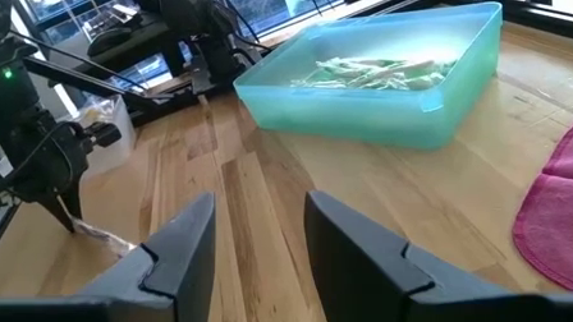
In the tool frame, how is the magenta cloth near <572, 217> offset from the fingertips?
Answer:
Right by 8.4 in, then down by 3.5 in, then forward by 5.4 in
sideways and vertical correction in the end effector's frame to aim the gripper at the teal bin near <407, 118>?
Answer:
Right by 5.9 in, then down by 2.4 in
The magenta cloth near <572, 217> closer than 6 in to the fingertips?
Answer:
No
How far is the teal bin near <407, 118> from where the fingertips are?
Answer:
11.9 in
